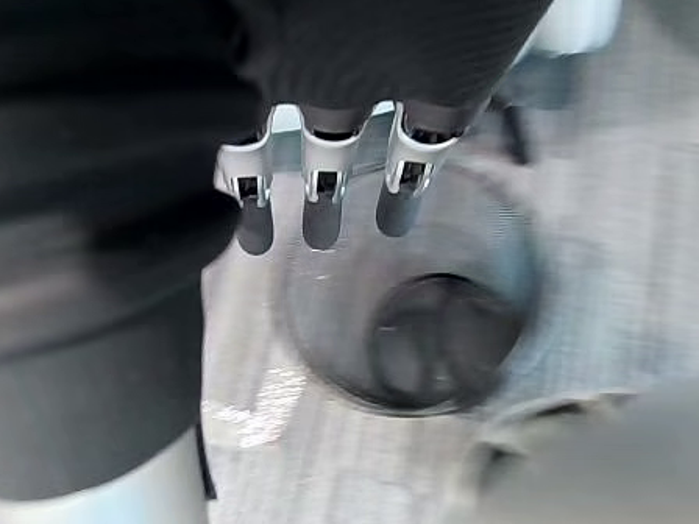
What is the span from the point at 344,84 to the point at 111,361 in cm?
5.3

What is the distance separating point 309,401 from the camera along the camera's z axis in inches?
25.04

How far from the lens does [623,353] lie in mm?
543

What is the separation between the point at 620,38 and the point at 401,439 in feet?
1.912

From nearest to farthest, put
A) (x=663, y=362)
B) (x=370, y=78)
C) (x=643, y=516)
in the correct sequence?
1. (x=370, y=78)
2. (x=643, y=516)
3. (x=663, y=362)

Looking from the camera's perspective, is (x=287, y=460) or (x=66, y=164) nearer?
(x=66, y=164)

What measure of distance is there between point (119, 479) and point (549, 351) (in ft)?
1.870

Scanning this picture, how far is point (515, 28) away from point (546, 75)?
0.672 meters

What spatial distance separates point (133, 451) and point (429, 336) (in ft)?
1.839

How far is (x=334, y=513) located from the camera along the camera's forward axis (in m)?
0.582

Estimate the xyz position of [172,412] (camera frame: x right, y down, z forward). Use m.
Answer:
(-0.026, 0.022, 0.067)

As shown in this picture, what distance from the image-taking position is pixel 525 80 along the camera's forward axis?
652mm

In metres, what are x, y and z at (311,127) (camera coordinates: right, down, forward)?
(-0.010, -0.034, 0.120)

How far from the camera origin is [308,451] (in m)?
0.616

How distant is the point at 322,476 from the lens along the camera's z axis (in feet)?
1.972

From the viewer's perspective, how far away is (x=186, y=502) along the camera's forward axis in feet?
0.240

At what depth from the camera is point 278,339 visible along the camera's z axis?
2.230 ft

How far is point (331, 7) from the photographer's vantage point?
0.197 ft

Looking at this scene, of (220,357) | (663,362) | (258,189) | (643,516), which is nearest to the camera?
(258,189)

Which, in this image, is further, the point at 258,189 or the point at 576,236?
the point at 576,236

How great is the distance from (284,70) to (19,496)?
0.071 meters

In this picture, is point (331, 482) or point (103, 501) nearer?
point (103, 501)

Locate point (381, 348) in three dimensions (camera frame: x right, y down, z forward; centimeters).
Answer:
(4.0, 11.2, 61.8)
